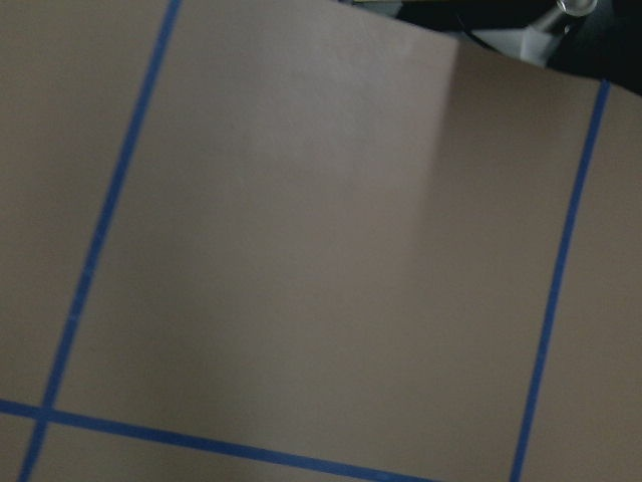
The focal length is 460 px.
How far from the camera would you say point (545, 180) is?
43.5cm

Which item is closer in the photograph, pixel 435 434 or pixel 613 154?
pixel 435 434

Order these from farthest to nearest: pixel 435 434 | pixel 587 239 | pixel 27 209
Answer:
pixel 587 239 > pixel 435 434 > pixel 27 209

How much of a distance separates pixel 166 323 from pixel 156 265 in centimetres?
4.8

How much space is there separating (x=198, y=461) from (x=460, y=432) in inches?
8.92

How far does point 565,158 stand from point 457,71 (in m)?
0.131

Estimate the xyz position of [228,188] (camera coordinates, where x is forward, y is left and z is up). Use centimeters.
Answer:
(39.2, 8.0, 4.3)

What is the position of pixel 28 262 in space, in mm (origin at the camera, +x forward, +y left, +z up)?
(366, 232, -18)

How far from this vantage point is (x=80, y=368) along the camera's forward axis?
368 millimetres

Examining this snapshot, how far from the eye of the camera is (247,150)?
1.301 ft

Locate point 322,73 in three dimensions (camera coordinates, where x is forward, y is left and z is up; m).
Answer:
(0.410, 0.000, 0.146)

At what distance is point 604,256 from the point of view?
1.444ft

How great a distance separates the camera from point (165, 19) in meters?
0.392

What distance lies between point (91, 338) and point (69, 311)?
0.028 m

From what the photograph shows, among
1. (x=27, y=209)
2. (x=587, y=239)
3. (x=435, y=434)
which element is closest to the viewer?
(x=27, y=209)

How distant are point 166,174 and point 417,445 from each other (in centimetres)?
31.7

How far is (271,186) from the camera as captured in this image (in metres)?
0.398

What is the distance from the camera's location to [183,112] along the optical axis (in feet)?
1.281

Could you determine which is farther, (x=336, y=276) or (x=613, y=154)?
(x=613, y=154)

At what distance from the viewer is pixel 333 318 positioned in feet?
1.311

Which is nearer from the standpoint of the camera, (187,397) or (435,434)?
(187,397)

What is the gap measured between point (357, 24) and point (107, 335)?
13.45 inches

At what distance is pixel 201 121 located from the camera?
0.392m
